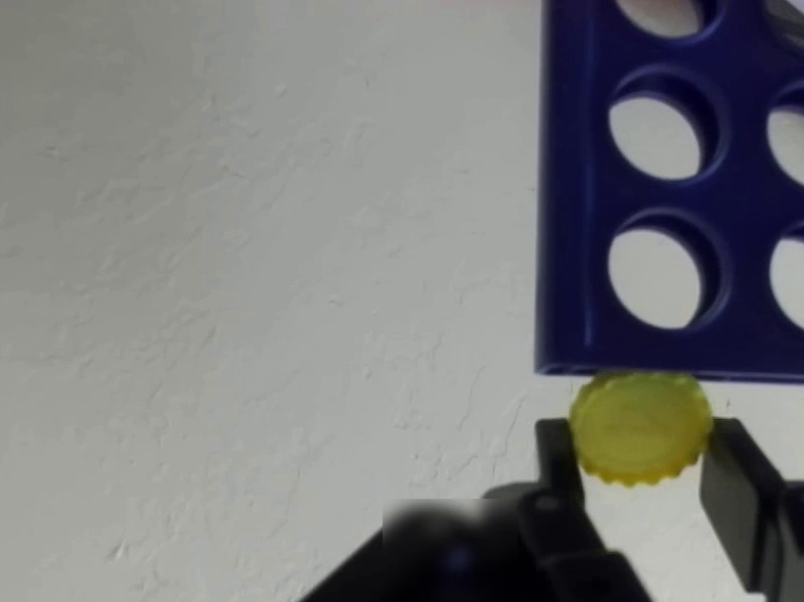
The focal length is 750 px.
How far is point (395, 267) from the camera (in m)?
0.305
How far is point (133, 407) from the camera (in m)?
0.233
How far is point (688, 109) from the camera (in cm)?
16.8
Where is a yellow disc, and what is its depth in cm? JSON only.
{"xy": [640, 412], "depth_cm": 16.0}
